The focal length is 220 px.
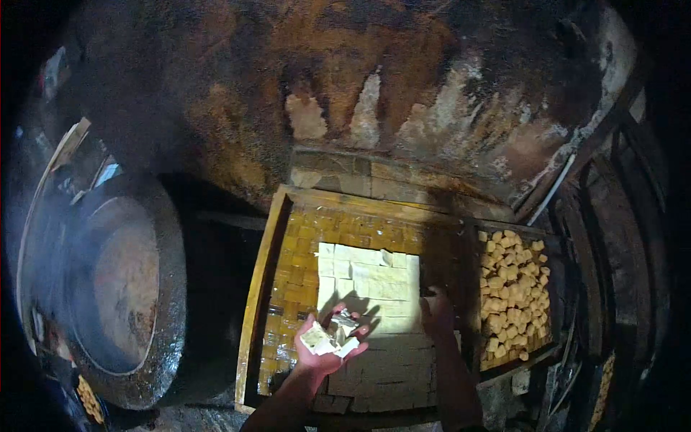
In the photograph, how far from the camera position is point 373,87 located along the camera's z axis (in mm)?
638

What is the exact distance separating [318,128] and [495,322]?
3.198 feet

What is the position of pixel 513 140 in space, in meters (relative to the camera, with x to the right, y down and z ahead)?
(0.758, -0.358, 0.753)

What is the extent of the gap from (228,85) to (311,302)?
2.575 ft

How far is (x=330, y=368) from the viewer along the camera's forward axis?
36.2 cm

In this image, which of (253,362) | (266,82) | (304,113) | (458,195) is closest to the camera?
(253,362)

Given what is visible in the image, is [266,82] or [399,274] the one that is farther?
[266,82]

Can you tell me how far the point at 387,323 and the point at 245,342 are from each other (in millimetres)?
341

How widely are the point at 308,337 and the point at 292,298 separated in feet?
0.53

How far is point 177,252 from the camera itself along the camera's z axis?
0.58 m

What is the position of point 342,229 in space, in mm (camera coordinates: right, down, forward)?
(-13, 29, 612)

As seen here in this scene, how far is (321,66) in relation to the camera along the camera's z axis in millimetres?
585

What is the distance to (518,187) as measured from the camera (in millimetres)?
1003

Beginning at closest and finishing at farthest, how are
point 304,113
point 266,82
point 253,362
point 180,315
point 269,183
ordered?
point 253,362
point 180,315
point 266,82
point 304,113
point 269,183

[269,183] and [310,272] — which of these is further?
[269,183]

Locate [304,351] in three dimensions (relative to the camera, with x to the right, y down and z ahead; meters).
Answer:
(-0.079, 0.247, 0.356)

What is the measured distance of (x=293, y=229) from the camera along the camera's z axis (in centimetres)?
58.8

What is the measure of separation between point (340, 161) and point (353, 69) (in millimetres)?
393

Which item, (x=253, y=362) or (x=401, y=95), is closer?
(x=253, y=362)

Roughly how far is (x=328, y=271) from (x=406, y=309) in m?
0.22

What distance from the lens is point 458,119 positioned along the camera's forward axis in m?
0.71

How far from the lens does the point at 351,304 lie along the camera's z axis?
1.659 ft

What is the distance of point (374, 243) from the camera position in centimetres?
60.1
